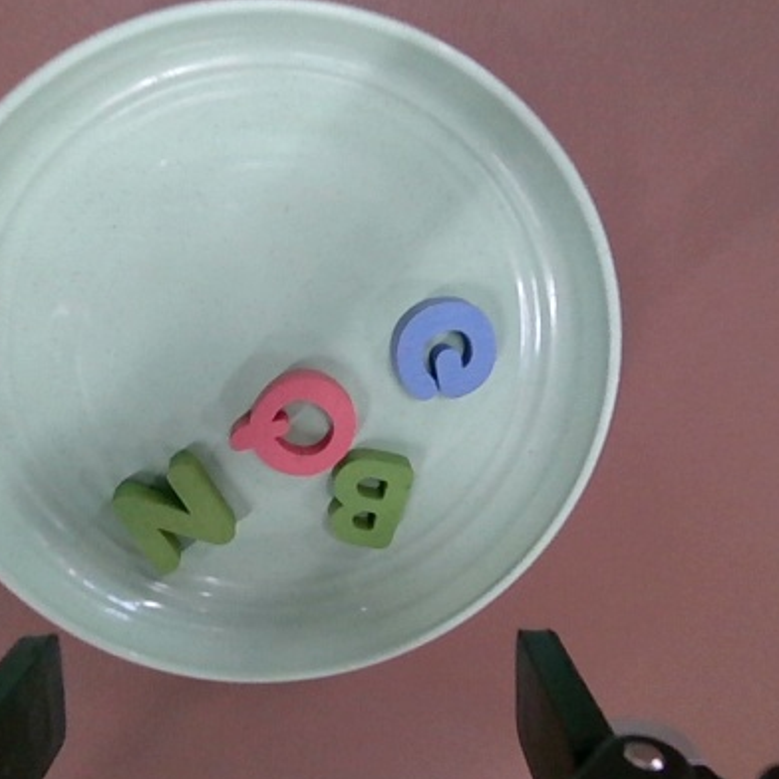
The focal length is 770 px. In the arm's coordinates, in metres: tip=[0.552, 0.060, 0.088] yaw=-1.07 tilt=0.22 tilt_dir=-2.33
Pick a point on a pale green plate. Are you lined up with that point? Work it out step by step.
Pale green plate: pixel (259, 338)
Spot straight below the gripper: (285, 476)
Error right in the image ≈ -0.006 m
Error up in the image ≈ 0.042 m
Image right, in the arm's axes = (cos(yaw), sin(yaw)) = (cos(-1.07), sin(-1.07)) = (0.480, -0.877)
Image up, in the arm's axes = (-sin(yaw), cos(yaw)) = (0.877, 0.480)
Move = error right × image right + error up × image up = -0.006 × (0.480, -0.877) + 0.042 × (0.877, 0.480) = (0.034, 0.025) m
Goal = tip + move = (0.552, 0.060) + (0.034, 0.025) = (0.586, 0.085) m
Distance to move = √(0.034² + 0.025²) = 0.042 m
Lined up (within 0.02 m)? 0.042 ≥ 0.02, so no
